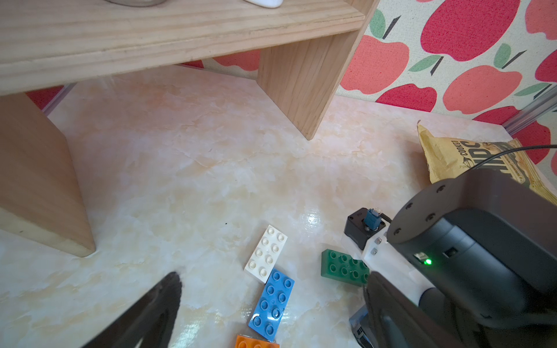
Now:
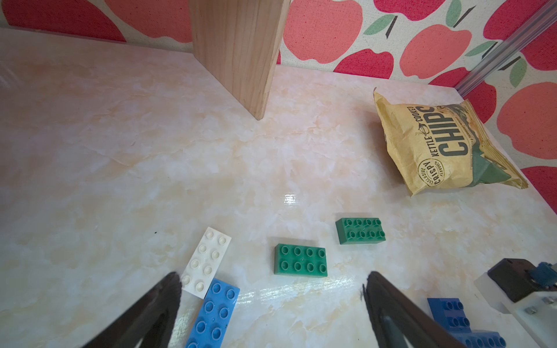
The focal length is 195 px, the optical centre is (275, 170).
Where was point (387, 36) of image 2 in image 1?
[432, 74]
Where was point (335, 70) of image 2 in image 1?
[377, 100]
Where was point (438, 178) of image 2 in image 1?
hidden
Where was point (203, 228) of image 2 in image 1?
[264, 225]
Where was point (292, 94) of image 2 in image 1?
[338, 120]
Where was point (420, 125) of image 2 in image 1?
[465, 159]
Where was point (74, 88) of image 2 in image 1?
[169, 103]
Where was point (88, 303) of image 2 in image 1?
[177, 270]
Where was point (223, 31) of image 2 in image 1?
[290, 66]
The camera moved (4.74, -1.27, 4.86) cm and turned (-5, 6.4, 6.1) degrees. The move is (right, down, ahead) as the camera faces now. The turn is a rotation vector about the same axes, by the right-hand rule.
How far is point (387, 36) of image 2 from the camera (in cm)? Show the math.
In image 1: (432, 74)
Lens distortion: small, but non-square pixels can throw off triangulation
Depth ≈ 48.5 cm
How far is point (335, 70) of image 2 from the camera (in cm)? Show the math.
In image 1: (377, 100)
Lens distortion: small, but non-square pixels can throw off triangulation
Depth ≈ 53.8 cm
